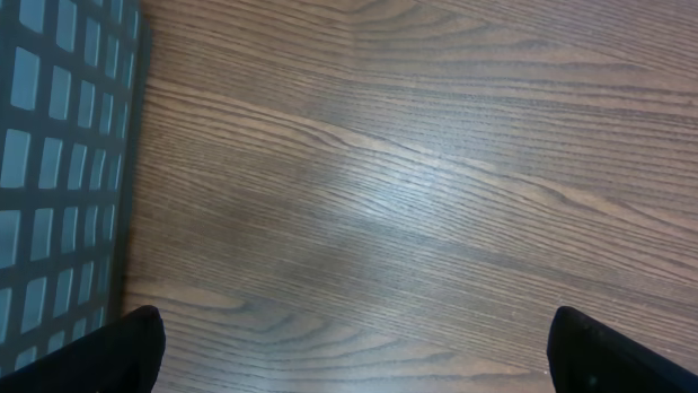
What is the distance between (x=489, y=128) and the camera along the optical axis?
0.316 metres

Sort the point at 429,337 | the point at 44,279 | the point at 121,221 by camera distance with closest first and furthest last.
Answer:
the point at 44,279 < the point at 121,221 < the point at 429,337

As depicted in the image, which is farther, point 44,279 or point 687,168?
point 687,168

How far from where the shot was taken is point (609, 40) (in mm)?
321

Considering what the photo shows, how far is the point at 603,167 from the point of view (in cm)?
32.0

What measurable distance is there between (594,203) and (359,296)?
0.222 meters

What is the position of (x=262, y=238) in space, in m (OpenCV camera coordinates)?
(-0.073, 0.036, 0.309)

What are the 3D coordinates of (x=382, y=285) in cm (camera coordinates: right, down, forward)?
(2.9, 7.5, 31.2)

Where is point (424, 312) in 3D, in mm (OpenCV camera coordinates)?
(65, 99, 313)

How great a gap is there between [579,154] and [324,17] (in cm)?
25.2

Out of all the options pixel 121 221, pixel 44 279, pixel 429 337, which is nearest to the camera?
pixel 44 279

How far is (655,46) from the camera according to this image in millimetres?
322

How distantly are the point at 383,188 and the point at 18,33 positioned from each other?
24.1cm

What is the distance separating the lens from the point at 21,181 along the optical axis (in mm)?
171

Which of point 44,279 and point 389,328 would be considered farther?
point 389,328

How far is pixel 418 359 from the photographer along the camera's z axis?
31.3 centimetres

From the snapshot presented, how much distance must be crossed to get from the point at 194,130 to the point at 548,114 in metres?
0.305

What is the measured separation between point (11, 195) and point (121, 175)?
0.345 ft

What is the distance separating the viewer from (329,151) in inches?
12.25

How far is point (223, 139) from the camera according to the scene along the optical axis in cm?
30.8

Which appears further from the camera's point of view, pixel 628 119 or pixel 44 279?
pixel 628 119

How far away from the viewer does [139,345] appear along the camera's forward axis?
85 mm

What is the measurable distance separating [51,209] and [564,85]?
1.260 ft
